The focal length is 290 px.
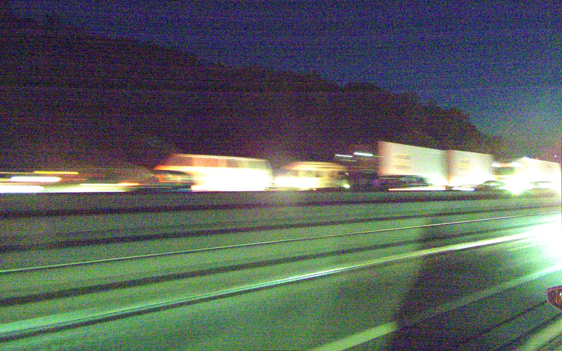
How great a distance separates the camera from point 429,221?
12.7 ft

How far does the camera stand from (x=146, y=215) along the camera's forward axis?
2.08 m

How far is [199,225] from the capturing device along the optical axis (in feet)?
7.66

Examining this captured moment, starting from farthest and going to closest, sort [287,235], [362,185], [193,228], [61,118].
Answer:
[61,118] → [362,185] → [287,235] → [193,228]

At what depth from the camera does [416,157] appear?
22220 millimetres

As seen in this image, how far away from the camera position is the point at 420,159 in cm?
2249

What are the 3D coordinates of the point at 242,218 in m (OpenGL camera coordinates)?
(-0.34, -0.33, -2.45)

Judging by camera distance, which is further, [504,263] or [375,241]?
[504,263]

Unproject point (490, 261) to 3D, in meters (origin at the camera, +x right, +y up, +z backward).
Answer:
(3.52, -1.36, -4.90)

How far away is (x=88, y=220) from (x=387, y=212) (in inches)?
117

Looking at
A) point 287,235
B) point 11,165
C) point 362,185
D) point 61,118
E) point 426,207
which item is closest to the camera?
point 287,235

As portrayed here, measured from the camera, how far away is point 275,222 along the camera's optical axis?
2.72 meters

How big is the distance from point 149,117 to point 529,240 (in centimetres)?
6896

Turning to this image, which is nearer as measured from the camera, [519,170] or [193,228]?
[193,228]

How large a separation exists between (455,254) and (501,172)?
38640mm

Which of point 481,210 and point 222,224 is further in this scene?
point 481,210

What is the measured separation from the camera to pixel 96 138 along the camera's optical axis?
68457 mm

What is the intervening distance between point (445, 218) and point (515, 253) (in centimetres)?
273

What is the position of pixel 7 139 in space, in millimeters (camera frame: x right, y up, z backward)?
(-53925, 7225, -56368)

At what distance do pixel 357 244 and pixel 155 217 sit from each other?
2126 millimetres

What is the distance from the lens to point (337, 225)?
303 centimetres

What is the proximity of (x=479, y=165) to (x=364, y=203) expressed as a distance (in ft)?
99.8

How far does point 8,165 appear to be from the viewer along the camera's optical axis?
5163 cm
